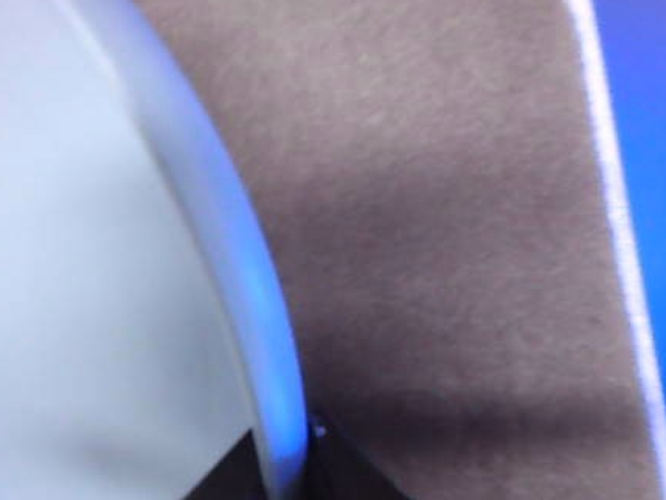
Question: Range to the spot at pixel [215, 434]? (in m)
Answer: 0.150 meters

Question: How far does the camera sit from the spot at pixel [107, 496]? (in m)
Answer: 0.176 meters

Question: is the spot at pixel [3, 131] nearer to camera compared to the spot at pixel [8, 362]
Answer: yes

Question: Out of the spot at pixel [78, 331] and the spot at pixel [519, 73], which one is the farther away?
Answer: the spot at pixel [519, 73]

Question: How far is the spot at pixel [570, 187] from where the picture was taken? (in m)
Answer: 0.231 meters

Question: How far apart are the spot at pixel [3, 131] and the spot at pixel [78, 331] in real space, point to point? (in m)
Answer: 0.049 meters

